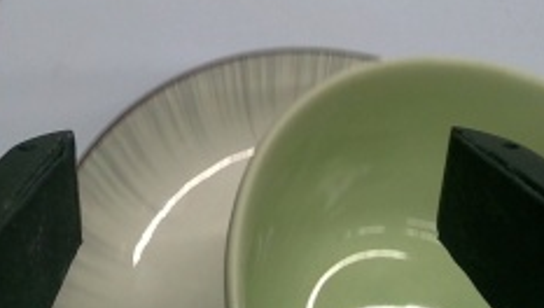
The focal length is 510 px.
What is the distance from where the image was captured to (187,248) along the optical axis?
0.16m

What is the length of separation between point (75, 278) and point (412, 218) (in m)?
0.11

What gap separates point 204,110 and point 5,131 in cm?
7.5

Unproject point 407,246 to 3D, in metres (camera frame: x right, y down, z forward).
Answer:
(0.044, 0.030, 0.177)

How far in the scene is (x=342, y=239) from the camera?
0.561 feet

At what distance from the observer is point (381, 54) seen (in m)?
0.24

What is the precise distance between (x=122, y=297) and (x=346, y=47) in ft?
0.51

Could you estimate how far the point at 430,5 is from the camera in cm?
27.6

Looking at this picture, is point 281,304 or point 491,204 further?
point 281,304

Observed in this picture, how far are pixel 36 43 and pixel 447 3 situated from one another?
21.1 centimetres

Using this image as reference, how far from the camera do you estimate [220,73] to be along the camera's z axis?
174 millimetres

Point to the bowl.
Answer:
(435,246)

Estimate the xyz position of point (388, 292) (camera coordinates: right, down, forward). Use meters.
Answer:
(0.037, 0.045, 0.172)

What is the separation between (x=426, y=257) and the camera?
17.7 centimetres

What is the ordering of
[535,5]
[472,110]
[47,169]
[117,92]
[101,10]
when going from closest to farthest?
1. [47,169]
2. [472,110]
3. [117,92]
4. [101,10]
5. [535,5]

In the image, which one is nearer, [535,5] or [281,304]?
[281,304]

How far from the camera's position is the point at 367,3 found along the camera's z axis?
26.6 cm

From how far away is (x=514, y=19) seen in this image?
0.28 metres
